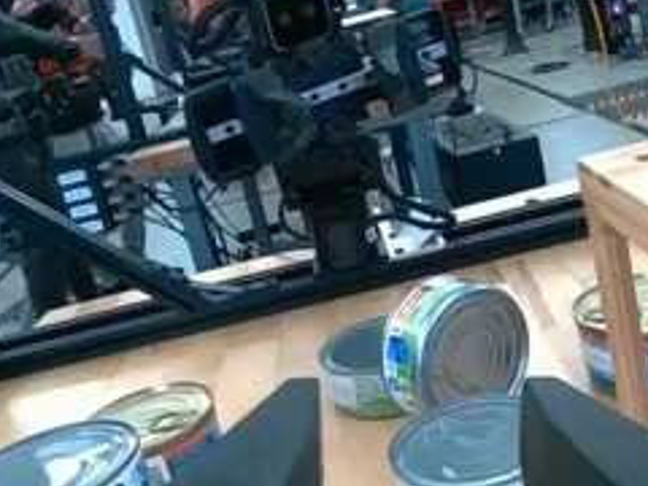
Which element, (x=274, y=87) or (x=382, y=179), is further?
(x=382, y=179)

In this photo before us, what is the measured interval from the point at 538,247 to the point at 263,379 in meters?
0.28

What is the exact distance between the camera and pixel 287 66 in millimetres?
598

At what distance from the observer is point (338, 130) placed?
1.997ft

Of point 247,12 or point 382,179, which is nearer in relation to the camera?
point 247,12

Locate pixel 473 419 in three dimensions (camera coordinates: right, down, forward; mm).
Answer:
(75, 89, 440)

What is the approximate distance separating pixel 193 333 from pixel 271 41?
318mm

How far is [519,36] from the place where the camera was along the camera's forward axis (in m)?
4.53

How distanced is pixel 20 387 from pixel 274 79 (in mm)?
403

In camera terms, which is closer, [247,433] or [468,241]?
[247,433]

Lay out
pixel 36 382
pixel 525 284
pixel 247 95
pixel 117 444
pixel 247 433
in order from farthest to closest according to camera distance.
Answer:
pixel 36 382
pixel 525 284
pixel 247 95
pixel 117 444
pixel 247 433

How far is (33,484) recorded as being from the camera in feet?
1.12

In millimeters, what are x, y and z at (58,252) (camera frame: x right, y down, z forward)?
(-277, 10, 916)

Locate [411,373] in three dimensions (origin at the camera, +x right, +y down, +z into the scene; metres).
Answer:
(0.046, 0.069, 0.462)

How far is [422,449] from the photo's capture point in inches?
16.84

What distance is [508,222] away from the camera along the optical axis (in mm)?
832

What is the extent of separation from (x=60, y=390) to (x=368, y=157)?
0.33 metres

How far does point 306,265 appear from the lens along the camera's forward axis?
83.8 centimetres

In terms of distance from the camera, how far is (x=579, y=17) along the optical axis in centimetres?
451.8

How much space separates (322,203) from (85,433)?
0.43 meters

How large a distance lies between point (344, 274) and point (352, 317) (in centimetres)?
6.6

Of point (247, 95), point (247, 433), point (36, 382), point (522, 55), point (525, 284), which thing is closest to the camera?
point (247, 433)

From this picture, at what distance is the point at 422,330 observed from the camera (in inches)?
18.14
